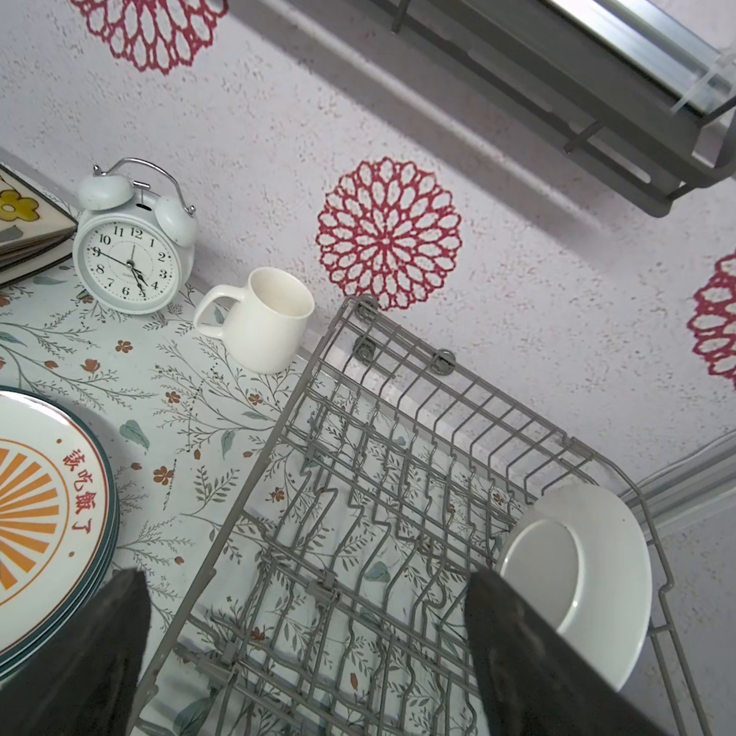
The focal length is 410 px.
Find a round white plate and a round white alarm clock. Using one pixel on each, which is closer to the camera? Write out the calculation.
Round white plate: at (576, 565), depth ≈ 31.0 cm
Round white alarm clock: at (138, 228), depth ≈ 40.0 cm
Compare the depths: 31.0 < 40.0
Closer to the camera: round white plate
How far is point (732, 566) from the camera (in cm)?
44.1
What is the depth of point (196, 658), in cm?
28.3
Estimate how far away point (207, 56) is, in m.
0.443
